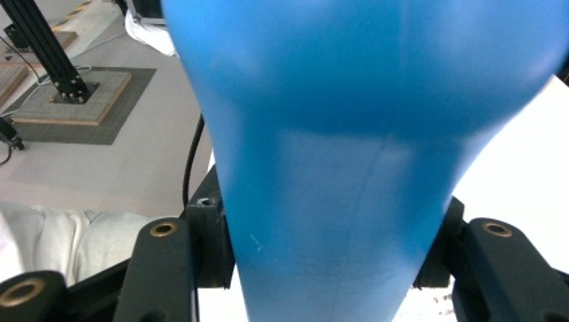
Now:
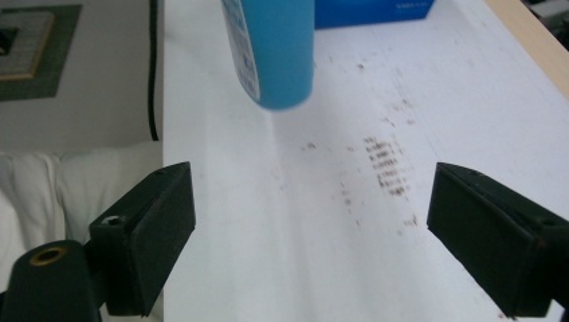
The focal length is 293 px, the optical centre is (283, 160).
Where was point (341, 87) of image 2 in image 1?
hidden
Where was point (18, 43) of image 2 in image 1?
[95, 95]
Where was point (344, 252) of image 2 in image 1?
out of view
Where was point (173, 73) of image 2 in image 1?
hidden
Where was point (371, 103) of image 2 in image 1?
hidden
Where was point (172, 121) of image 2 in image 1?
hidden
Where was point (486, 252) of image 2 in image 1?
on the gripper
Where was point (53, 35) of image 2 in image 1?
[125, 91]
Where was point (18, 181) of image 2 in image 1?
[41, 244]
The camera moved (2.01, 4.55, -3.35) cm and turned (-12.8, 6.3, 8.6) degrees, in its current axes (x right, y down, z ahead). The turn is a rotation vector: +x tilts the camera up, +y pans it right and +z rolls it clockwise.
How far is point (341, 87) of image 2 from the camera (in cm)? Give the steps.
Match in image 1: hidden, so can't triangulate
Depth by eye ~ 37.0 cm
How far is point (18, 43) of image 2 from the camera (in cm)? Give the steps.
Match in image 1: (95, 95)
Lens distortion: small
Without the rotation = (95, 95) rotated by (12.8, -6.3, -8.6) degrees = (15, 50)
Parallax in y = 50 - 43 = 7 px, too small to triangulate
Depth by eye ~ 127.9 cm
